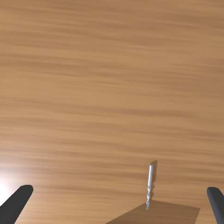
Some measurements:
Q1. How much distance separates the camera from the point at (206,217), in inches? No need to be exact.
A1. 9 inches

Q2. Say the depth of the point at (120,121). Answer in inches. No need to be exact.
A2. 8 inches

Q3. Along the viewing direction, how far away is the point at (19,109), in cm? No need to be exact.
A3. 20 centimetres

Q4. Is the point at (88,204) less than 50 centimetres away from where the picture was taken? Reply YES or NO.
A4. YES

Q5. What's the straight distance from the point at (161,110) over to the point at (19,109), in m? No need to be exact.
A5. 0.13 metres

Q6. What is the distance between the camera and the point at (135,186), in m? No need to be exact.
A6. 0.22 metres

